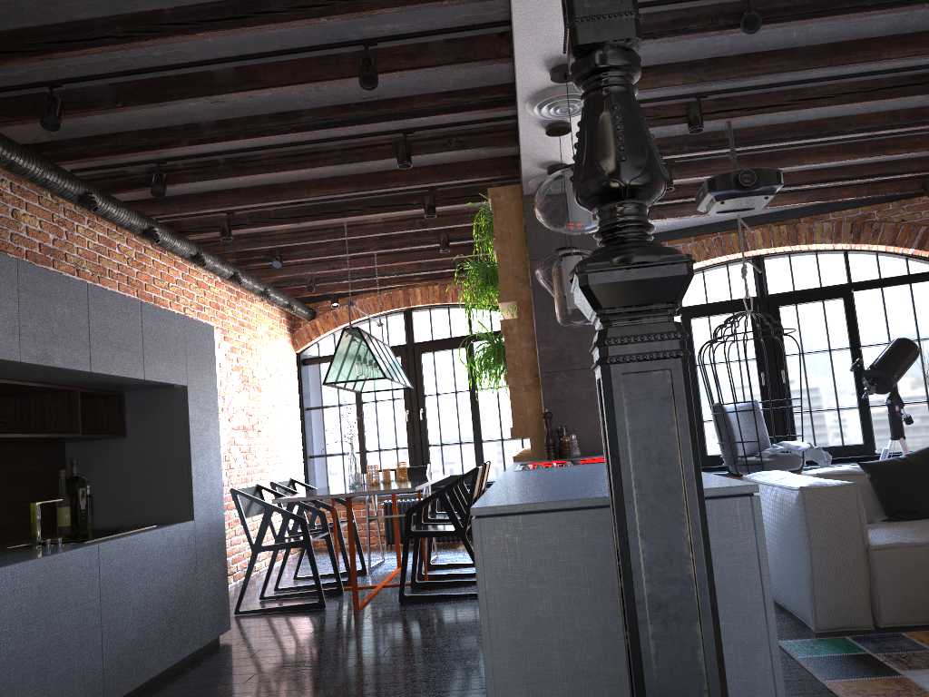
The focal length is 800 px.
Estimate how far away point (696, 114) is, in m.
4.297
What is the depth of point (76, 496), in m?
4.156
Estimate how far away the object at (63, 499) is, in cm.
407.4
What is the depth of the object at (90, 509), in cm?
427.8
